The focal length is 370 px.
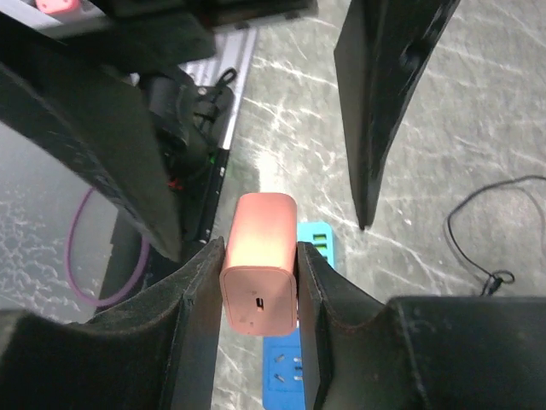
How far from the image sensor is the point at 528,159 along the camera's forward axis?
0.364 metres

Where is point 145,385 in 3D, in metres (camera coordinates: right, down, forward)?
(-0.021, 0.030, 0.061)

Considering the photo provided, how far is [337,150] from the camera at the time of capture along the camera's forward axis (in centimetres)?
41.8

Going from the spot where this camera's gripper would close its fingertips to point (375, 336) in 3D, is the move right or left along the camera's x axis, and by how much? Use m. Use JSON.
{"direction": "right", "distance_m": 0.016}

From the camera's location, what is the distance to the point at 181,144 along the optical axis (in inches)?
13.77

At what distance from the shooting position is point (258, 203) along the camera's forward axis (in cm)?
15.3

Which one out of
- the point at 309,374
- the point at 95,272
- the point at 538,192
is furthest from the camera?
the point at 95,272

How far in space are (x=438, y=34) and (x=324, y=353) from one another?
0.271 ft

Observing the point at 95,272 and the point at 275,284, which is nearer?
the point at 275,284

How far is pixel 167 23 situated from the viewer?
0.114 meters

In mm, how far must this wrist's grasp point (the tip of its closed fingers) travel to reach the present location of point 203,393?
57

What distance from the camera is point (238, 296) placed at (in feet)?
0.443

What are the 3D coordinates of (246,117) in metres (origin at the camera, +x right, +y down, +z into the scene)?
(-0.034, -0.109, 0.461)

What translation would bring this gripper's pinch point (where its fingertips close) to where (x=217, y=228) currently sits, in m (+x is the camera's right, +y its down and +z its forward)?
(-0.060, 0.009, 0.278)

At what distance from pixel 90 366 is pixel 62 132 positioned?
79 millimetres

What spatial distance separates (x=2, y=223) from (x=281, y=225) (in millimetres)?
516

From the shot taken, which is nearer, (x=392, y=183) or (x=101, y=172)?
(x=101, y=172)

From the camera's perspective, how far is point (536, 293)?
329 mm

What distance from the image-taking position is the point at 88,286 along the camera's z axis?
1.439ft

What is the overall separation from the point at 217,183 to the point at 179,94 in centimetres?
12.9

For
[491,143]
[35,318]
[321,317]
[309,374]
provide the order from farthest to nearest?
[491,143] → [309,374] → [321,317] → [35,318]

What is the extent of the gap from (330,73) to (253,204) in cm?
34.7

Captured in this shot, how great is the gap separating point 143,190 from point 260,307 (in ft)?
0.204

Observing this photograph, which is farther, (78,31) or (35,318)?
(78,31)

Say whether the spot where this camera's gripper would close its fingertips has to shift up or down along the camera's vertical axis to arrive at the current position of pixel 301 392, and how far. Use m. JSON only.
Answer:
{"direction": "down", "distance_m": 0.119}

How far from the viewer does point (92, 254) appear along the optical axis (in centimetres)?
45.1

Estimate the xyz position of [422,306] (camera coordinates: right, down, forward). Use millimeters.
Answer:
(15, 10, 36)
